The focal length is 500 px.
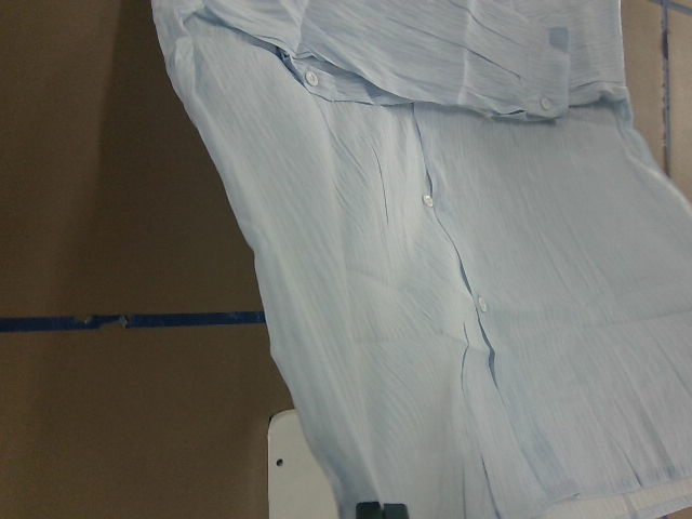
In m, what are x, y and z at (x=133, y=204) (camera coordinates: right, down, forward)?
(-0.165, -0.045, 0.390)

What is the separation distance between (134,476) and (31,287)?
160 mm

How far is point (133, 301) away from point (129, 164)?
10.5 cm

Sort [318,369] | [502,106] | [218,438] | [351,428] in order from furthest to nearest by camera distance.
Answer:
[502,106], [218,438], [318,369], [351,428]

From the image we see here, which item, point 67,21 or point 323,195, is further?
point 67,21

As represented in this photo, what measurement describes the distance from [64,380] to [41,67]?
22.9 cm

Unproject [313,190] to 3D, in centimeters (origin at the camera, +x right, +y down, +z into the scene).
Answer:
(-2.1, -4.5, 31.9)

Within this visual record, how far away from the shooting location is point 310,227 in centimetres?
30.2

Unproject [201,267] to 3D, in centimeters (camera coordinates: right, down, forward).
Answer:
(-11.8, 0.4, 40.9)

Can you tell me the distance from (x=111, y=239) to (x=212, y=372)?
0.129m

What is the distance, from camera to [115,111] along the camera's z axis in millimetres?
385

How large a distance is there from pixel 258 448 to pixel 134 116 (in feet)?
0.932

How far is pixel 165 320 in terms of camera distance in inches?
15.50

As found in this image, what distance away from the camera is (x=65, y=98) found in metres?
0.372

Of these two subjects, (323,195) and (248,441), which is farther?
(248,441)

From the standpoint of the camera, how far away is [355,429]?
213mm

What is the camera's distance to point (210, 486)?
15.76 inches

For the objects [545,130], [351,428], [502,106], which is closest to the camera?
[351,428]

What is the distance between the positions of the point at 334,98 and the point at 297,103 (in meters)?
0.036

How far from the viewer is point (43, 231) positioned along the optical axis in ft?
1.201

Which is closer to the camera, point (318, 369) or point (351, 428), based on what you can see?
point (351, 428)

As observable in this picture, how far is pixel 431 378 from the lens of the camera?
0.340 m

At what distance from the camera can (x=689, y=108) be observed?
2.174 ft
